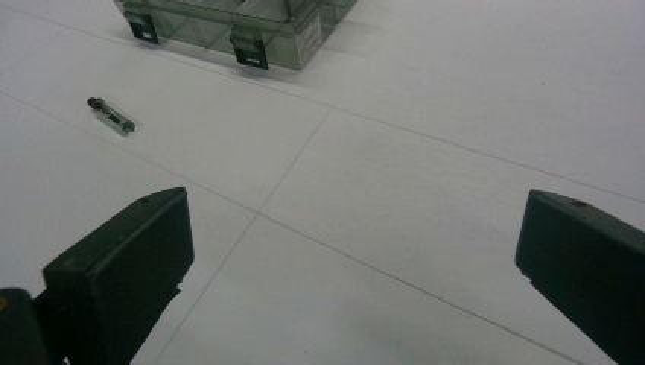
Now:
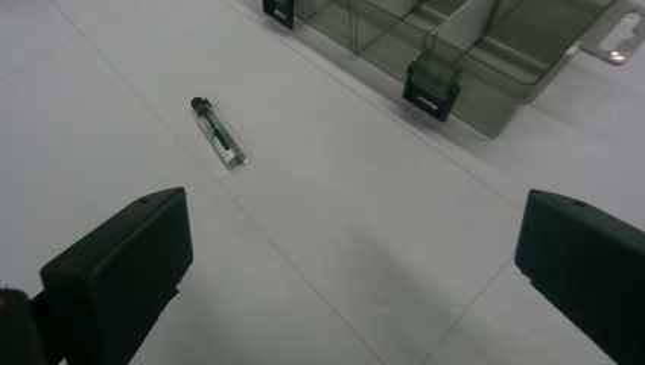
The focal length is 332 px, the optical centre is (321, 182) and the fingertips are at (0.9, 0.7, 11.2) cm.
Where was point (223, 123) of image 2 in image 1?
[115, 110]
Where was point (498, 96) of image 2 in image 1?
[285, 39]
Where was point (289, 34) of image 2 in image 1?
[157, 47]
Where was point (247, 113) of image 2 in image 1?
[133, 100]
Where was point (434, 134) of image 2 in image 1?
[264, 79]
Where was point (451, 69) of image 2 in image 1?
[251, 30]
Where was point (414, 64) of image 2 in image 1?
[232, 36]
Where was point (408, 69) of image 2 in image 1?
[231, 40]
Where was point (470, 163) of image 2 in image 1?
[289, 88]
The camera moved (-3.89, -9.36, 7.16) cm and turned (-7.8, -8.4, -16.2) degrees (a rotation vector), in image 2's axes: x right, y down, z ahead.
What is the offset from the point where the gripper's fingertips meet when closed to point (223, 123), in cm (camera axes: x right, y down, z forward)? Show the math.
In image 1: (115, 110)
Lens distortion: small
Corrected for the turn = (115, 110) rotated by (7.8, 8.4, 16.2) degrees = (202, 21)
Disparity in y = 21 - 123 = -102 px
Pixels from centre = 21 - 182 = -161 px
Depth = (focal length · move down - pixels from centre · move ahead) / disparity = (332 · (-9.36) - (-161) · 7.16) / (-102) = (-3107.52 - (-1152.76)) / (-102) = -1954.76 / (-102) = 19.2 cm
Right of the camera = (x - centre x) · depth / focal length = (223 - 321) · 19.2 / 332 = -5.7 cm
Down from the camera = (y - centre y) · depth / focal length = (123 - 182) · 19.2 / 332 = -3.4 cm
From the fingertips = (right, down, depth) - fingertips = (-5.7, -3.4, 19.2) - (0.9, 0.7, 11.2) = (-6.6, -4.1, 8.0) cm
If I closed now, would that point be between the fingertips? no
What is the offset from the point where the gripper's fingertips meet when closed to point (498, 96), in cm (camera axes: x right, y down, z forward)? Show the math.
In image 1: (285, 39)
Lens distortion: small
Corrected for the turn = (285, 39) rotated by (7.8, 8.4, 16.2) degrees = (384, -16)
Disparity in x = 384 - 498 = -114 px
Pixels from centre = 384 - 321 = 63 px
Depth = (focal length · move right - pixels from centre · move ahead) / disparity = (332 · (-3.89) - 63 · 7.16) / (-114) = (-1291.48 - 451.08) / (-114) = -1742.56 / (-114) = 15.3 cm
Right of the camera = (x - centre x) · depth / focal length = (498 - 321) · 15.3 / 332 = 8.2 cm
Down from the camera = (y - centre y) · depth / focal length = (96 - 182) · 15.3 / 332 = -4.0 cm
From the fingertips = (right, down, depth) - fingertips = (8.2, -4.0, 15.3) - (0.9, 0.7, 11.2) = (7.3, -4.7, 4.1) cm
If I closed now, would that point be between the fingertips? no
